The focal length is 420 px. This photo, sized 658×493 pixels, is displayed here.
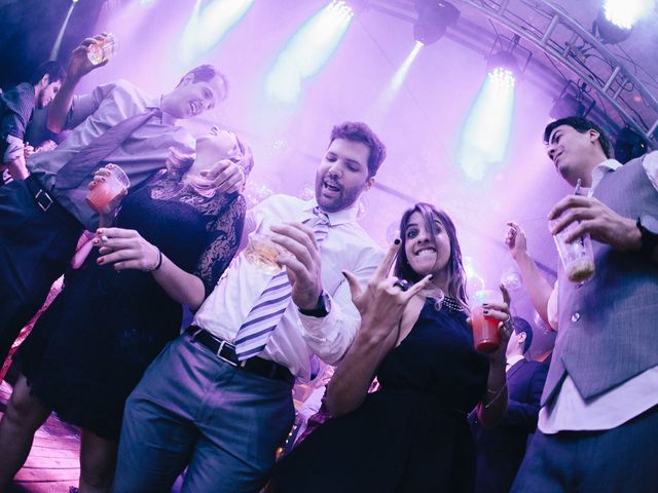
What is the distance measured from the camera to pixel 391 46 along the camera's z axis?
742 cm

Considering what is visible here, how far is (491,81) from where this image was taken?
749 cm

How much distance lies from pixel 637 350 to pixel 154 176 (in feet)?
6.73

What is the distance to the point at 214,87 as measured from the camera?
2646 millimetres

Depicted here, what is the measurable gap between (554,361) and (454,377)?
341 mm

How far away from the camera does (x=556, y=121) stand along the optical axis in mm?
2084

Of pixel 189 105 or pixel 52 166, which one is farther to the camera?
pixel 189 105

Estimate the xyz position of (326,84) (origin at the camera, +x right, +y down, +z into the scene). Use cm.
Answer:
(-5, -288, 750)

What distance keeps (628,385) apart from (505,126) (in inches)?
298

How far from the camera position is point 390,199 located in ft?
25.0

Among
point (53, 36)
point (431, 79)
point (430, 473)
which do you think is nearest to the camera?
point (430, 473)

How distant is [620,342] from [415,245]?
91cm

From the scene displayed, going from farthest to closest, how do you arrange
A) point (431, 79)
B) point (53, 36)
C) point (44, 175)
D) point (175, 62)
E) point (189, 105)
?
point (431, 79) → point (175, 62) → point (53, 36) → point (189, 105) → point (44, 175)

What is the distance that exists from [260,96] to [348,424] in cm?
671

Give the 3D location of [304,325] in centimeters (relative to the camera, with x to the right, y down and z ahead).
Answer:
(-8, 27, 145)

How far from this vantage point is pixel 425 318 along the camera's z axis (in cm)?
170

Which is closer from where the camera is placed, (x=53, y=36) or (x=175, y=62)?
(x=53, y=36)

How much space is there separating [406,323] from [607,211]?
80 centimetres

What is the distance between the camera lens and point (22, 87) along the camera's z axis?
3.12 metres

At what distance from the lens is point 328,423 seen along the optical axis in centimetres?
156

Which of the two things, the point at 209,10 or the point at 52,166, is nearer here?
the point at 52,166

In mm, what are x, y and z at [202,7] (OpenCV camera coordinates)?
(-1912, -3599, 6355)

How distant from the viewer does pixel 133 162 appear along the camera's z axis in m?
2.10
